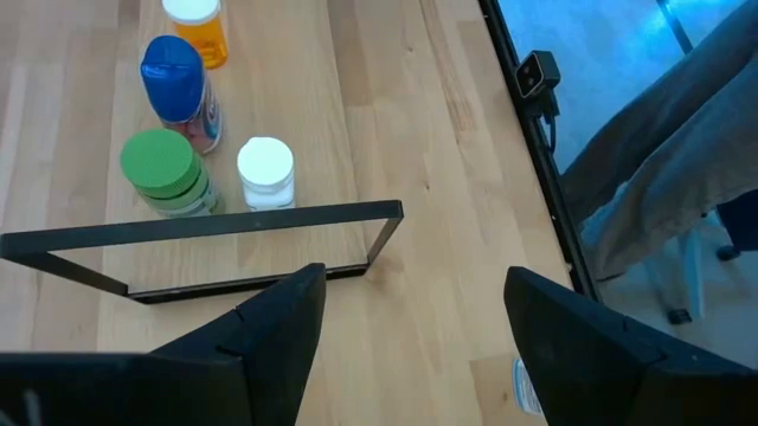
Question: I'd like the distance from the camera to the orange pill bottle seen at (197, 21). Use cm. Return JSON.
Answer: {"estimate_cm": 33.3}

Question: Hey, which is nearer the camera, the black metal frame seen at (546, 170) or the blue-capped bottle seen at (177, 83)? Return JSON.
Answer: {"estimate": "blue-capped bottle"}

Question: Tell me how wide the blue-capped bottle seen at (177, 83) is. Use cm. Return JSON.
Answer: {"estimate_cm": 4.5}

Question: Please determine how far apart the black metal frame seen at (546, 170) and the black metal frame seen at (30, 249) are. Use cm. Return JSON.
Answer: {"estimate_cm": 48.3}

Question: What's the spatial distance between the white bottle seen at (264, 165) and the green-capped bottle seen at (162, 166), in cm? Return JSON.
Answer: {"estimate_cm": 6.5}

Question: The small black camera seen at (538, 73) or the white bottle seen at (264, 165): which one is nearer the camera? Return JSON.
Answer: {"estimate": "white bottle"}

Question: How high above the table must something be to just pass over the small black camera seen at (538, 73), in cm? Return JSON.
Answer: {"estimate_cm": 5.8}

